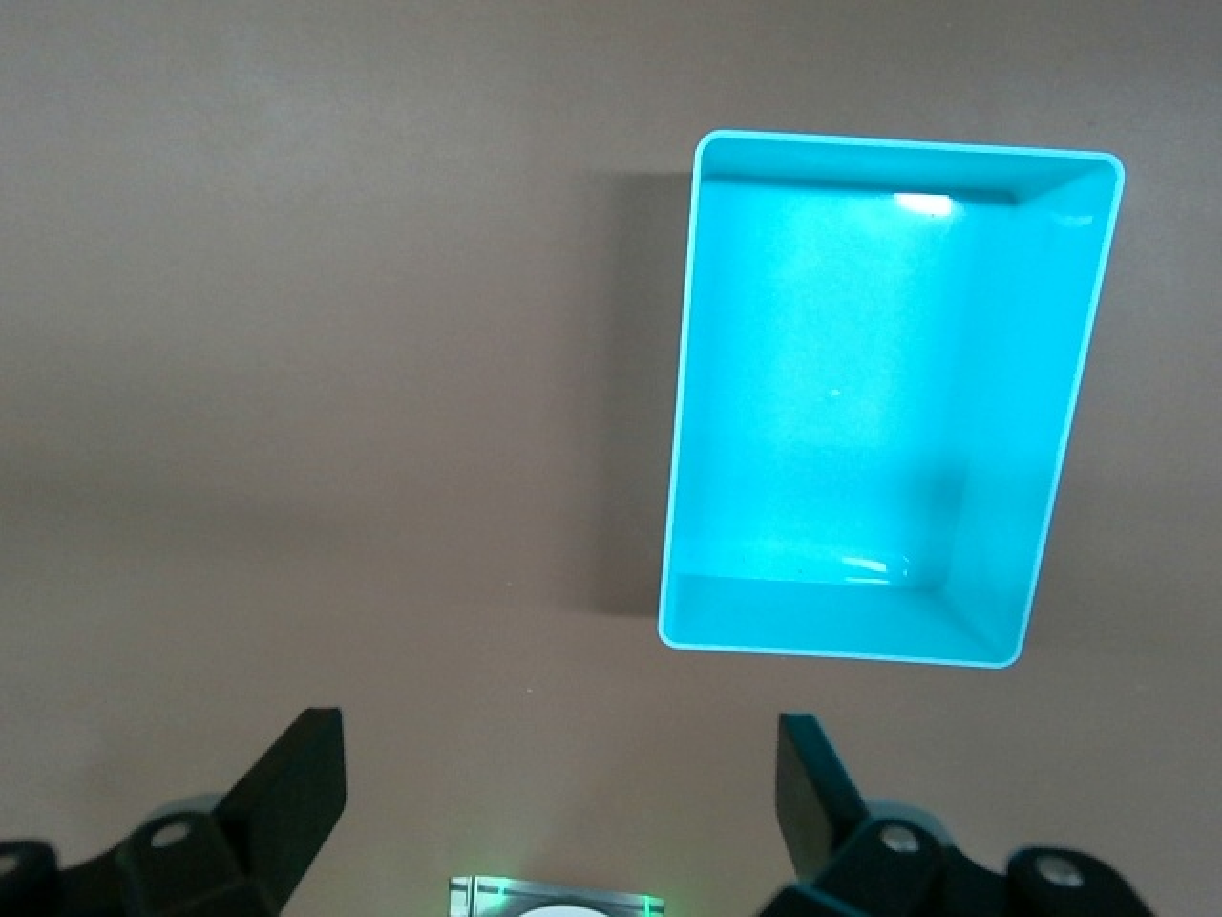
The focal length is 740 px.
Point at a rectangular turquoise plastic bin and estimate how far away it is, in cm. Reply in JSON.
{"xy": [888, 304], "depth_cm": 52.5}
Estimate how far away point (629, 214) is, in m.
0.52
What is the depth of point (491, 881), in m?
0.67
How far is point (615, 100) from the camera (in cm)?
50.0
